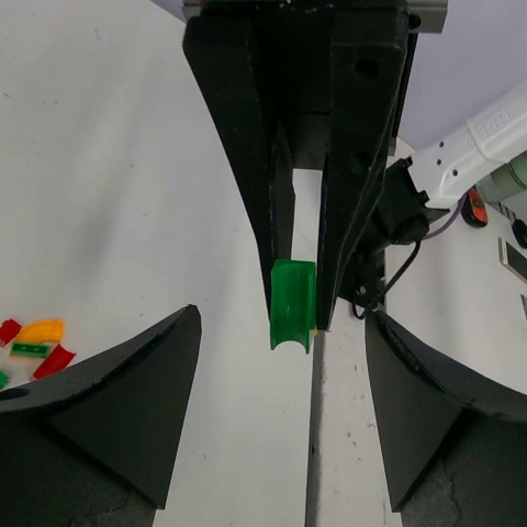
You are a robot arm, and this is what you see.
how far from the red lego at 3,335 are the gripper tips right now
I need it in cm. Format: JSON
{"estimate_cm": 26.4}

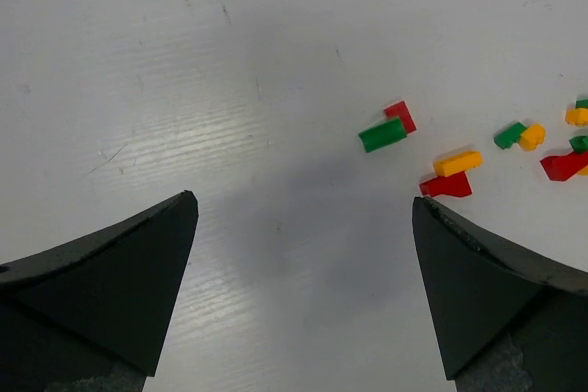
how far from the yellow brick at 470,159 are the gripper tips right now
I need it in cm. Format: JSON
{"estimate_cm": 18.7}

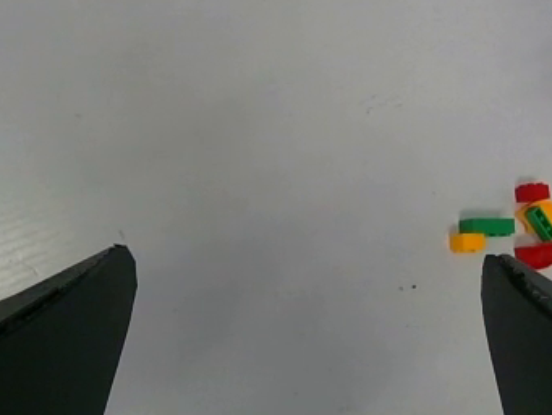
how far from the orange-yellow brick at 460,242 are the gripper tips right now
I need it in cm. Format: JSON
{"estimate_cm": 25.9}

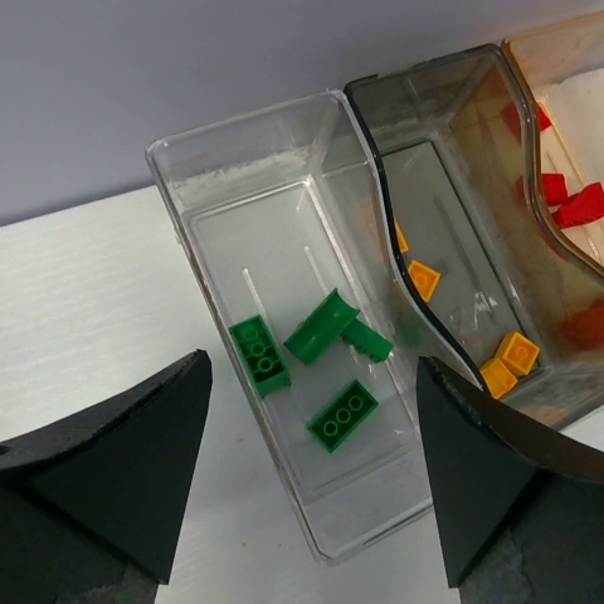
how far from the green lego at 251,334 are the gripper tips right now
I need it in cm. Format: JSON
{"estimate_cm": 8.0}

